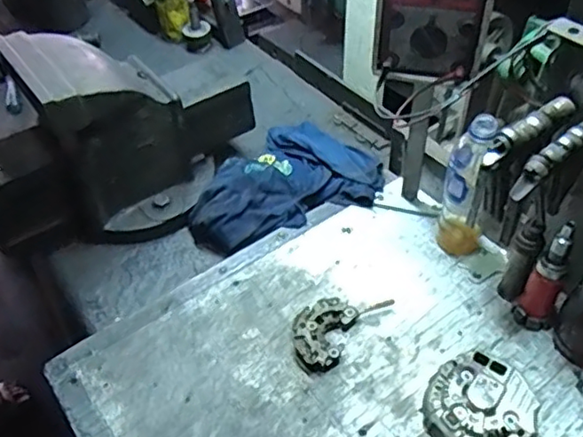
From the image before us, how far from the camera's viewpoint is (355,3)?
1190 mm

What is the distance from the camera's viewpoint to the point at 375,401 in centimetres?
69.8

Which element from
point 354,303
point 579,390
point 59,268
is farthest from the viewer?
point 59,268

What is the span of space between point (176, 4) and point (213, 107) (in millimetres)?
421

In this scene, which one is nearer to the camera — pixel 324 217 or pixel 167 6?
pixel 324 217

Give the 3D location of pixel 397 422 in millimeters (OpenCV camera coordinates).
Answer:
(117, 225, 679)

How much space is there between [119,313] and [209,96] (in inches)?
13.74

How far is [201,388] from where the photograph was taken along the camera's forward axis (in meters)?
0.713

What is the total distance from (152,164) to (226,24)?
1.603 feet

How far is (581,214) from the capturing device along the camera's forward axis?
70.3cm

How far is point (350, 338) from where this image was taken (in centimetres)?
75.2

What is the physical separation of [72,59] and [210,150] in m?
0.266

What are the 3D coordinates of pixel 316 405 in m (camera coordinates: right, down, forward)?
(0.028, 0.213, 0.697)

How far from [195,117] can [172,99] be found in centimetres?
7.4

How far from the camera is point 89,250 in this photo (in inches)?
35.60

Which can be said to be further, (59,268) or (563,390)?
(59,268)

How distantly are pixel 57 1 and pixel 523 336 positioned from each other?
45.18 inches

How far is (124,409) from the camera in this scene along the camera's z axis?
2.295ft

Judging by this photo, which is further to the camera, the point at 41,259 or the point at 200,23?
the point at 200,23

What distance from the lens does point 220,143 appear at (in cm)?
100.7

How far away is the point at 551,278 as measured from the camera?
2.316 feet

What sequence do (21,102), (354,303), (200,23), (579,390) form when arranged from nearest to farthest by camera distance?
(579,390) → (354,303) → (21,102) → (200,23)

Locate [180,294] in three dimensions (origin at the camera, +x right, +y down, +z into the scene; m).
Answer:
(-0.150, 0.103, 0.822)
